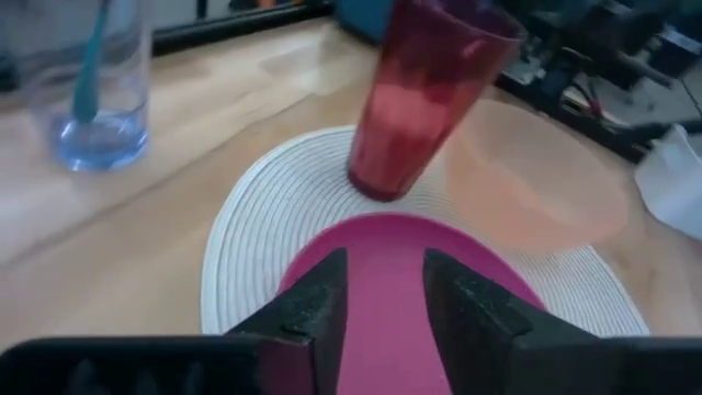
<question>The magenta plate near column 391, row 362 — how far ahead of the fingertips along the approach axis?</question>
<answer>About 0.072 meters</answer>
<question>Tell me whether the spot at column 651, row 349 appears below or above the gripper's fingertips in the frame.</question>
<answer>Below</answer>
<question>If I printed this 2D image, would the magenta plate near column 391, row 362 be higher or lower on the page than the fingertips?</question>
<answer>Lower</answer>
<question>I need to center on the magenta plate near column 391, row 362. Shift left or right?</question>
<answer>Right</answer>
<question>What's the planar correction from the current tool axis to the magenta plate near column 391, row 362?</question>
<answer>0.012 meters right and 0.110 meters down</answer>
